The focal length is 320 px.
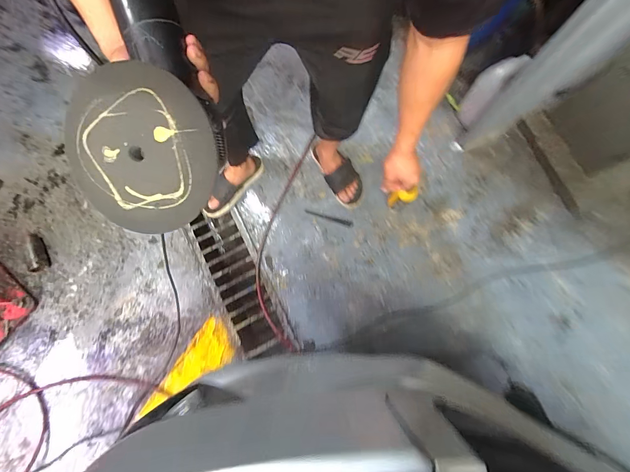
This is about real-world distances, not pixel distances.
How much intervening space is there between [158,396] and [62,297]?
0.50 metres

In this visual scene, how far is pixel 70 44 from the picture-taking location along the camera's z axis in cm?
129.7

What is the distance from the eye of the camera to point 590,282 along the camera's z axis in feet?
3.58

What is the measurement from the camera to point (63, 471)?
1.05 meters

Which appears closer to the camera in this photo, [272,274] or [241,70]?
[241,70]

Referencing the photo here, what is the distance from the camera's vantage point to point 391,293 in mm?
1113

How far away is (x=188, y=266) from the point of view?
1160 mm

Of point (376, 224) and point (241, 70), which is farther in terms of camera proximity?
point (376, 224)

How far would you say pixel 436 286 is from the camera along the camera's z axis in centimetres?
108.9

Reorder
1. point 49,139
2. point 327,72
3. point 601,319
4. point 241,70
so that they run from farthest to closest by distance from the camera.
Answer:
point 49,139 > point 601,319 > point 241,70 > point 327,72

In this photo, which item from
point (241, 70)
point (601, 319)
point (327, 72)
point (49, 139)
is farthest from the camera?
point (49, 139)

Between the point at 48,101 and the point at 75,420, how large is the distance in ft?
3.94

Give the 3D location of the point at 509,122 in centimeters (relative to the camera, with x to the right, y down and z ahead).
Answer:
(67.1, -39.2, 111.9)

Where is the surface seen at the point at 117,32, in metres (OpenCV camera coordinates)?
(-0.232, -0.240, 0.380)

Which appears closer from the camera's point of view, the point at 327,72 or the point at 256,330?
the point at 327,72

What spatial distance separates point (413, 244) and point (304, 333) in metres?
0.49

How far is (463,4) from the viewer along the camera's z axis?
1.170 ft

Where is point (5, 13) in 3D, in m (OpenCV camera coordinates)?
(-1.273, -0.917, 1.330)

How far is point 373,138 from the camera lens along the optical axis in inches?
46.39

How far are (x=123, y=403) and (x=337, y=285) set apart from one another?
81.8 centimetres

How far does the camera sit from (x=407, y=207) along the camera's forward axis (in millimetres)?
1145

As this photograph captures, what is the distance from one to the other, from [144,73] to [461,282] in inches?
42.09

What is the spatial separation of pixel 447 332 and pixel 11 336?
148.3 cm
